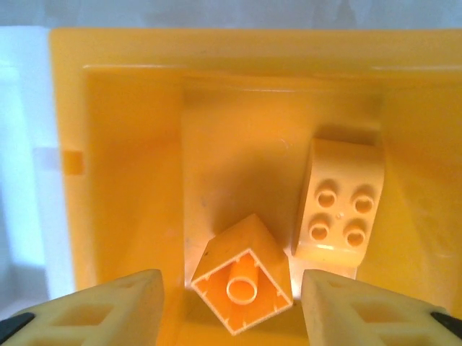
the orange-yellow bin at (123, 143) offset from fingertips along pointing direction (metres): 0.021
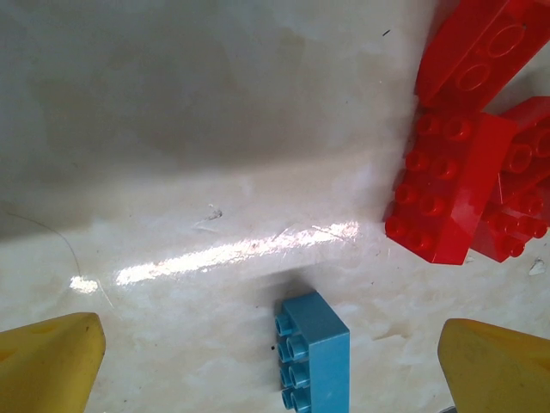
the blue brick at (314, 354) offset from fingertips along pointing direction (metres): 0.029
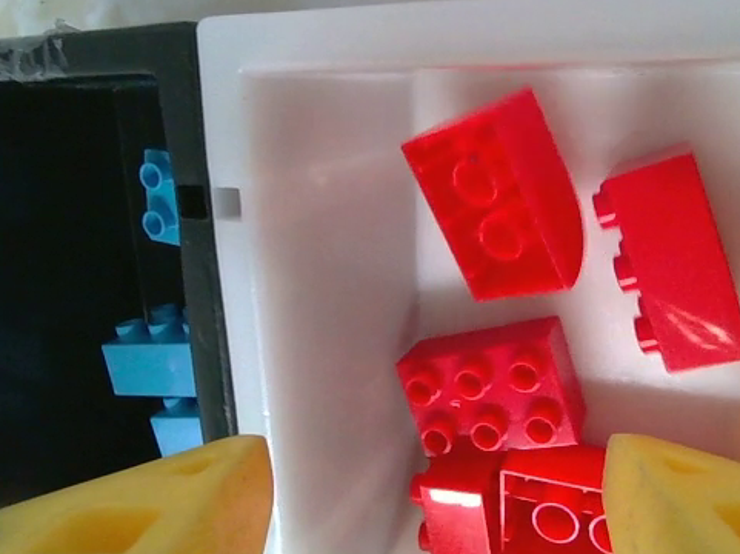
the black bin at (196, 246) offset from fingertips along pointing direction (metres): 0.045
